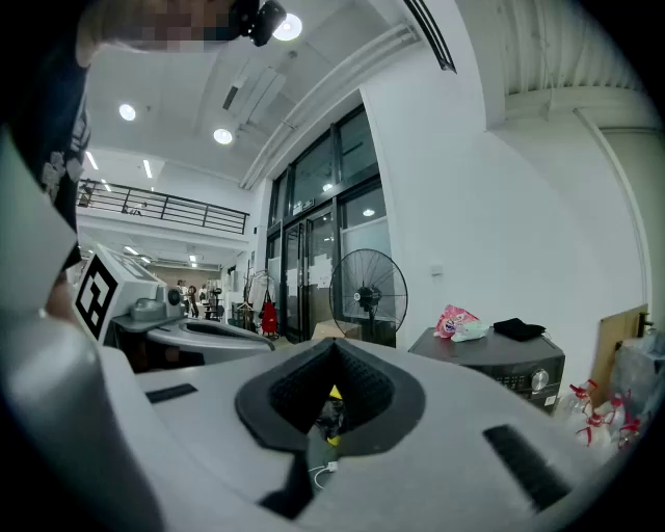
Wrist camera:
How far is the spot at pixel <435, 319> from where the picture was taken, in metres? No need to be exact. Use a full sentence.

Measured from the camera, the spot at pixel <435, 319> is 1.09m away.

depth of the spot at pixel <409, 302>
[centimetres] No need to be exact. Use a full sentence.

The depth of the spot at pixel <409, 302> is 126cm.

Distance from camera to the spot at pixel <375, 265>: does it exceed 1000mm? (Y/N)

Y.

